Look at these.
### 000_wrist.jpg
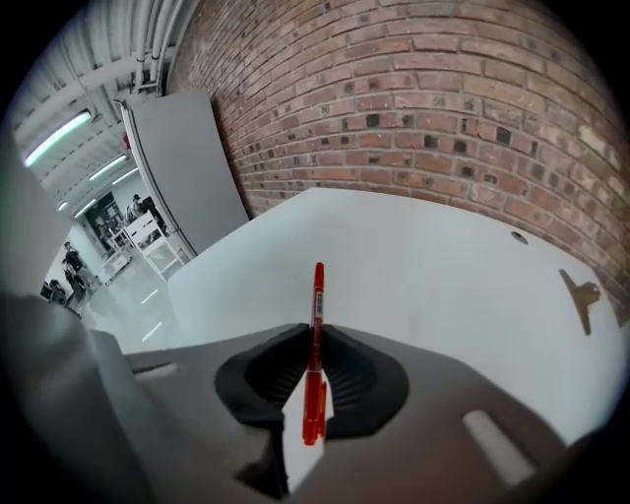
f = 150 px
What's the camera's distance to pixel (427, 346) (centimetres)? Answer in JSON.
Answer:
{"answer_cm": 13.2}
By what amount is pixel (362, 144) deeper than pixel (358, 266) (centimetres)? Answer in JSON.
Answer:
{"answer_cm": 17.7}
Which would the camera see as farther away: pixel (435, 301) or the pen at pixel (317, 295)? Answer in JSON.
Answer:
{"answer": "pixel (435, 301)"}
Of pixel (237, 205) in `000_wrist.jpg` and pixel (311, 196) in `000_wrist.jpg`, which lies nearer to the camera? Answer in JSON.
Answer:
{"answer": "pixel (311, 196) in `000_wrist.jpg`"}
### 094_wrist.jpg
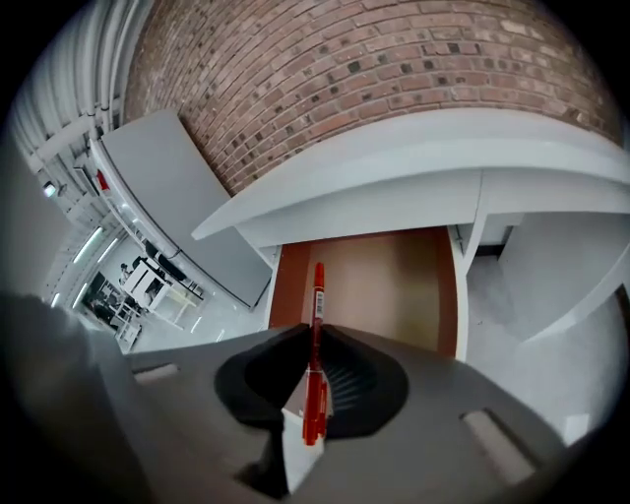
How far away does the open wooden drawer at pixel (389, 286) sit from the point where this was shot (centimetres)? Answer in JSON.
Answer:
{"answer_cm": 25.6}
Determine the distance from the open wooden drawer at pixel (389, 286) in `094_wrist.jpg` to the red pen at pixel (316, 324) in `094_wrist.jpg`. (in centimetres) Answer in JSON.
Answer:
{"answer_cm": 20.0}
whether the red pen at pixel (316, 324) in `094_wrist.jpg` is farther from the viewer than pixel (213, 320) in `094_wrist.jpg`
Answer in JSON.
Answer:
{"answer": false}
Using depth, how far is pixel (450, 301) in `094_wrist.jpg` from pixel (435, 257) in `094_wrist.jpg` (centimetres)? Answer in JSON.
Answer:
{"answer_cm": 10.4}
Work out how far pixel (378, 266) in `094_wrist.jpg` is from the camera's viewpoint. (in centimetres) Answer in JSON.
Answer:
{"answer_cm": 28.1}
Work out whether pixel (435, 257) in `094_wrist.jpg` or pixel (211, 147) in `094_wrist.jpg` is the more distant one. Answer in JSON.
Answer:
{"answer": "pixel (211, 147) in `094_wrist.jpg`"}
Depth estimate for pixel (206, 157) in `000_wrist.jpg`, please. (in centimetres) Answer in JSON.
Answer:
{"answer_cm": 75.4}
